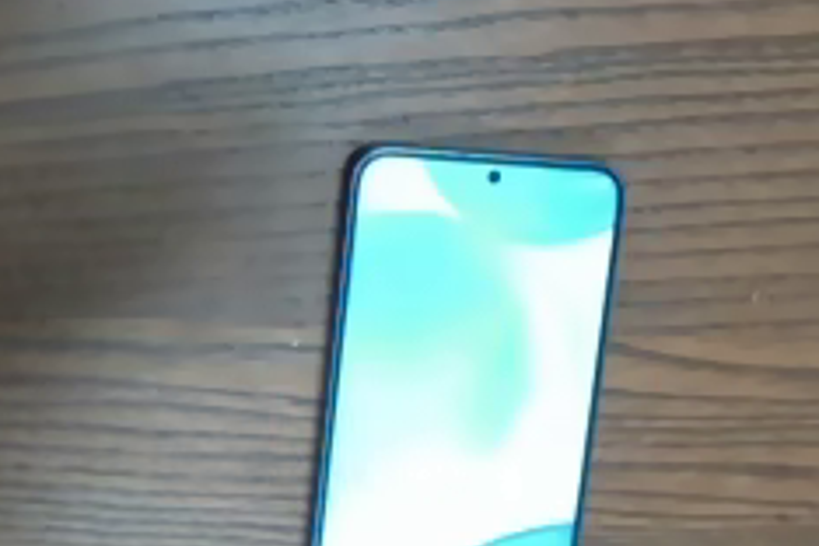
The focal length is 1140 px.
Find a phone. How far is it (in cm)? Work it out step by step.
Position in the image: (477, 232)
Edge pixels: (326, 429), (584, 455)
Size in the image = √((584 − 326)² + (455 − 429)²) = 259 px
Real size ≈ 7.3 cm
Depth = focal length × real size / size in the image = 1140 × 7.3 / 259 = 32.1 cm
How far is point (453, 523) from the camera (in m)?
0.308
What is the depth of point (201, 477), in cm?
29.6
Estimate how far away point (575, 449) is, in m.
0.313
